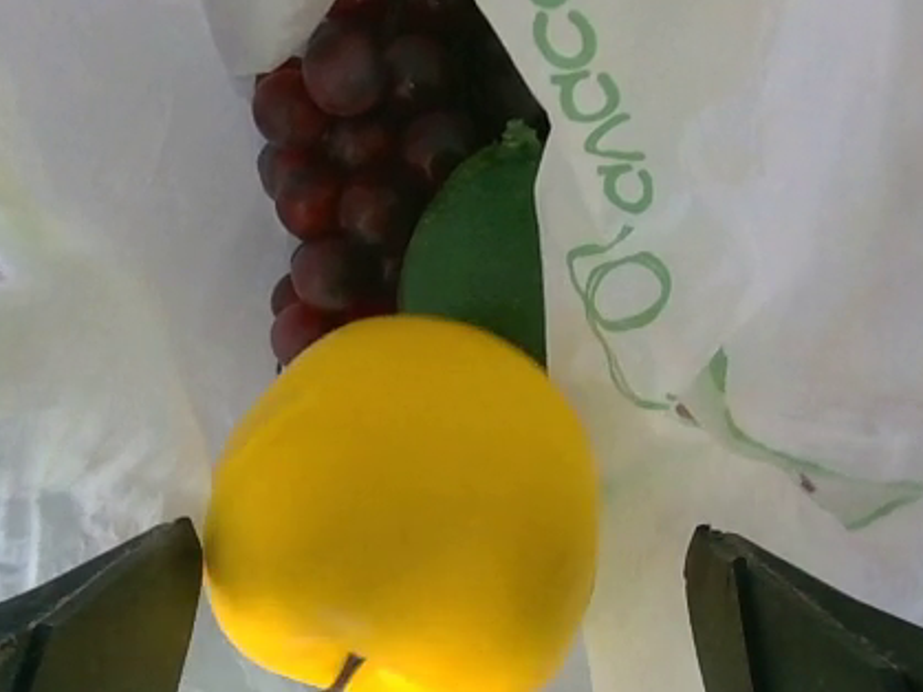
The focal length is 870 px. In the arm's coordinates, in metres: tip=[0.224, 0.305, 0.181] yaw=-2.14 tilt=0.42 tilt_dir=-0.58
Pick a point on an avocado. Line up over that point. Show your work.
Avocado: at (481, 245)
Going straight down, the gripper lands at: (445, 548)
Error right in the image ~ 0.007 m
Error up in the image ~ 0.036 m
Image right, in the arm's axes = (cos(yaw), sin(yaw)) = (cos(-2.14), sin(-2.14)) = (-0.539, -0.842)
Image up, in the arm's axes = (-sin(yaw), cos(yaw)) = (0.842, -0.539)
Move = error right * image right + error up * image up = 0.007 * (-0.539, -0.842) + 0.036 * (0.842, -0.539) = (0.027, -0.025) m
Goal = tip + move = (0.224, 0.305) + (0.027, -0.025) = (0.251, 0.280) m
Distance to move = sqrt(0.027**2 + (-0.025)**2) = 0.037 m
Lined up already (within 0.02 m)? 0.037 >= 0.02, so no
